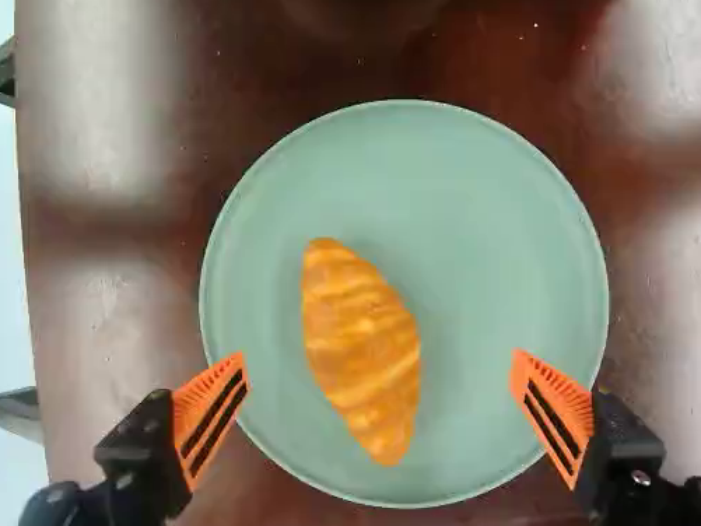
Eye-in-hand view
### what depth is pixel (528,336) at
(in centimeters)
Maybe 20cm.

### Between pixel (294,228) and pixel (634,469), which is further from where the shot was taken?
Looks like pixel (294,228).

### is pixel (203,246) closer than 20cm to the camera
no

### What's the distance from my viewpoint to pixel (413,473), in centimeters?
That's 20cm.

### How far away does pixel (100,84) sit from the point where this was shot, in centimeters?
Its depth is about 26cm.

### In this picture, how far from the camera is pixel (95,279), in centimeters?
It's roughly 25cm from the lens.

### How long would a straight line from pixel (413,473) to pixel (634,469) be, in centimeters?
Approximately 14cm.

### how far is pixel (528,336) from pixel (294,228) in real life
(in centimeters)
That's roughly 16cm.

